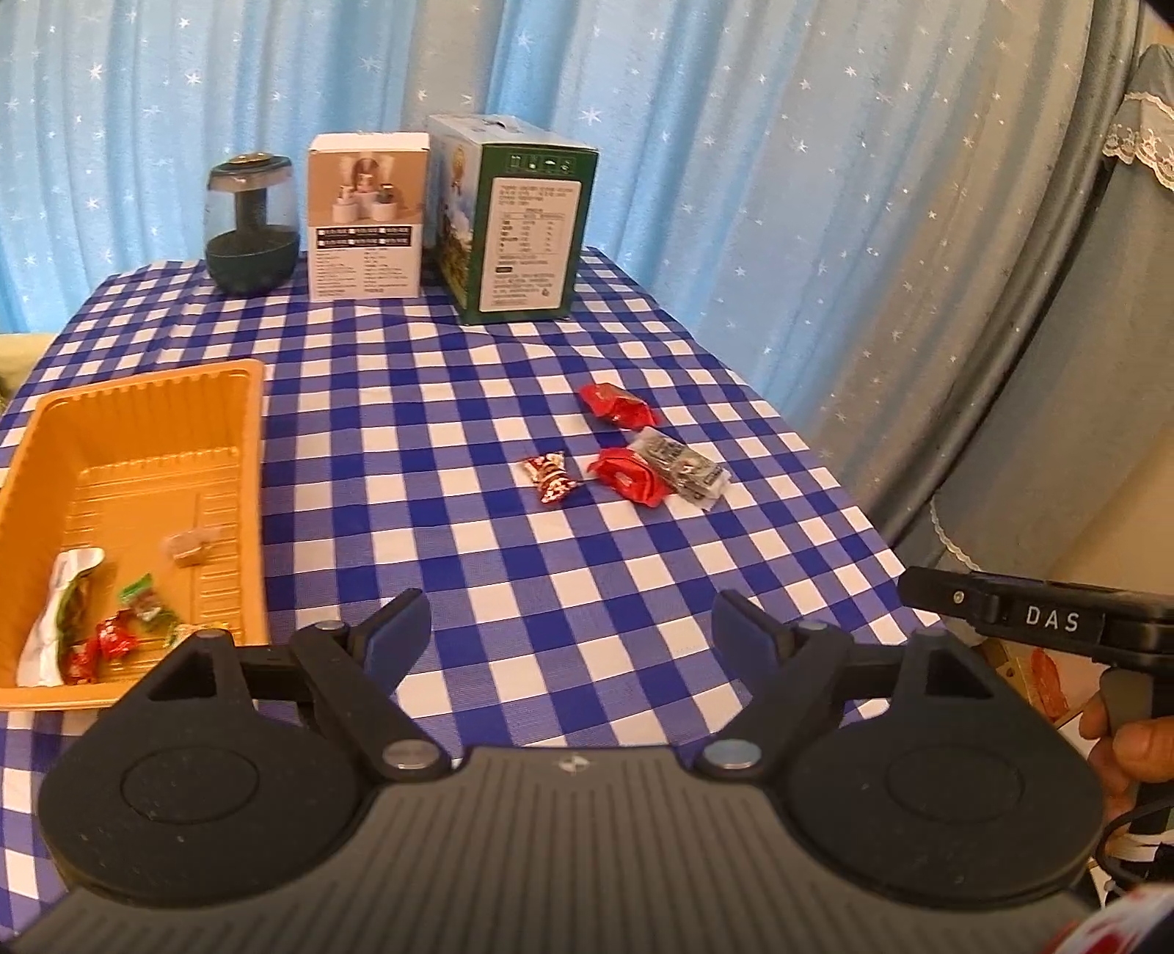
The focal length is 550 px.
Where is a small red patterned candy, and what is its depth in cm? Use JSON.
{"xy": [544, 468], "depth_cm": 41.7}
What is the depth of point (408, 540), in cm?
36.1
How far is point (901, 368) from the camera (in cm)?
110.1
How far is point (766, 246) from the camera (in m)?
0.89
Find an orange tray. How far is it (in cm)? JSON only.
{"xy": [124, 465], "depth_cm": 33.9}
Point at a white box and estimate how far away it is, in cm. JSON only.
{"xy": [365, 180], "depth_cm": 50.3}
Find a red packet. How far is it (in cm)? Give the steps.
Location: (609, 402)
Edges: (581, 388), (654, 425)
Size in pixels = √((654 − 581)² + (425 − 388)²) = 82 px
Physical size ≈ 7.4 cm
Depth = focal length × physical size ÷ size in pixels = 550 × 7.4 ÷ 82 = 49.6 cm
